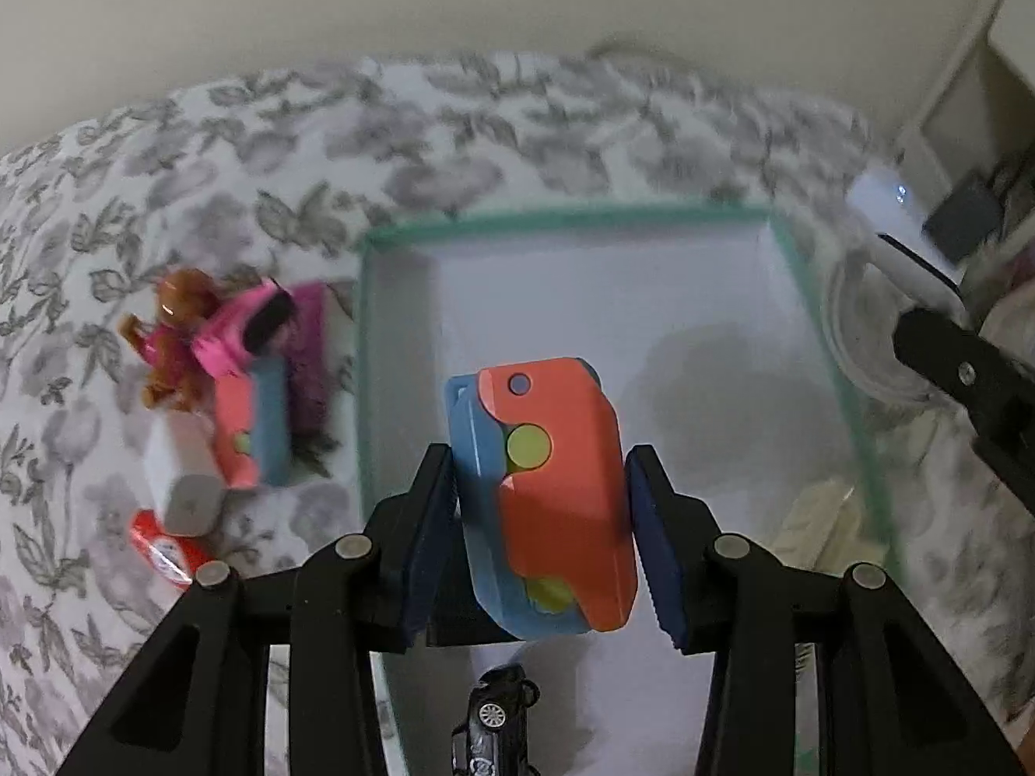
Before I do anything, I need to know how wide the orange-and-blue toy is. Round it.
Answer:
Around 4 centimetres
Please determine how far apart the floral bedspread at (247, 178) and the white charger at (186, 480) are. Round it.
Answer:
Around 21 centimetres
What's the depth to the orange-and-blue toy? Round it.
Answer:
Around 11 centimetres
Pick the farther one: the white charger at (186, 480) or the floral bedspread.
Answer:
The floral bedspread
